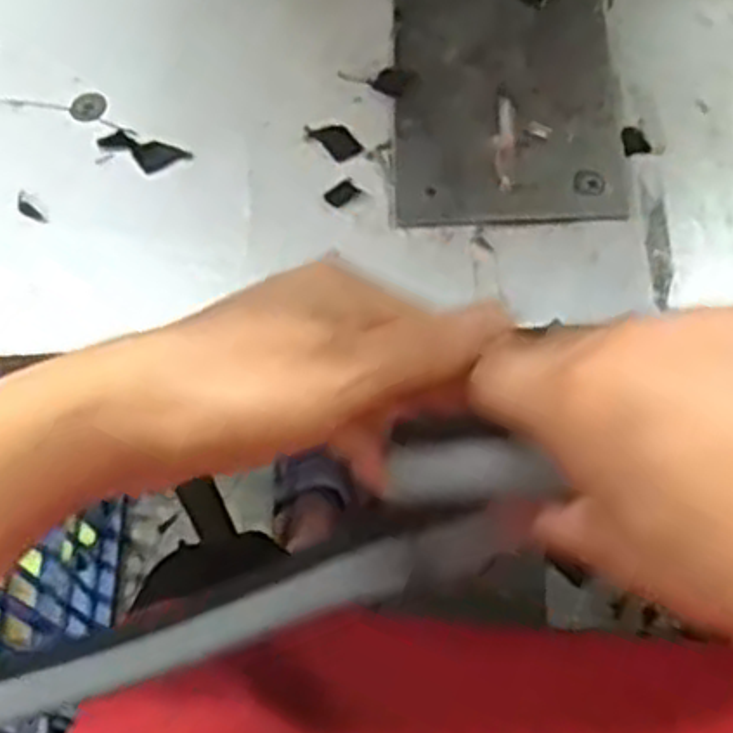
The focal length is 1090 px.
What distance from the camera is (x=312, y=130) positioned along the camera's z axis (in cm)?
45.0

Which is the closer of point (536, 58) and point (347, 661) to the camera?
point (536, 58)

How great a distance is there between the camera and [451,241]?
16.73 inches

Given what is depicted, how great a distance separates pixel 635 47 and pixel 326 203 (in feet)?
0.496

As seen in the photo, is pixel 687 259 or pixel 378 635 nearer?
pixel 687 259

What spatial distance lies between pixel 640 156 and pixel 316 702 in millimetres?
314

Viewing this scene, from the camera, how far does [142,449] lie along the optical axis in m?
0.295

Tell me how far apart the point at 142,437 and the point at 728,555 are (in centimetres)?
15.1

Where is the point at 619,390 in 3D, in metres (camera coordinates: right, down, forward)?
(0.064, 0.006, 0.272)

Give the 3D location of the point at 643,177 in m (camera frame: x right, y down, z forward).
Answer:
(0.112, -0.076, 0.427)

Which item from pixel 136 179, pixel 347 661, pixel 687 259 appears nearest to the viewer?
pixel 687 259

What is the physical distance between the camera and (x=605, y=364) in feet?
0.904

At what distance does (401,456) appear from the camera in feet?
1.056

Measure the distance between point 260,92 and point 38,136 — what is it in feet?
0.310

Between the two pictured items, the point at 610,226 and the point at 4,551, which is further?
the point at 610,226

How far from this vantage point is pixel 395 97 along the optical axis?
45.6cm

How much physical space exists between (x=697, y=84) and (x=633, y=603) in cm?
67.1

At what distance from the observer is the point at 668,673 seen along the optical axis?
0.554 metres

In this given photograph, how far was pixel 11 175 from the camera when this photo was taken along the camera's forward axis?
1.483ft

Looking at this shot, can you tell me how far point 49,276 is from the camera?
0.438 metres

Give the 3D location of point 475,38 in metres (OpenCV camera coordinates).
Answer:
(0.047, -0.143, 0.464)

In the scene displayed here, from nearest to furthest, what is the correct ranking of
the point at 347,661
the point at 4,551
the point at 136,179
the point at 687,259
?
the point at 4,551 < the point at 687,259 < the point at 136,179 < the point at 347,661

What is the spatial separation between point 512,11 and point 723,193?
0.417 ft
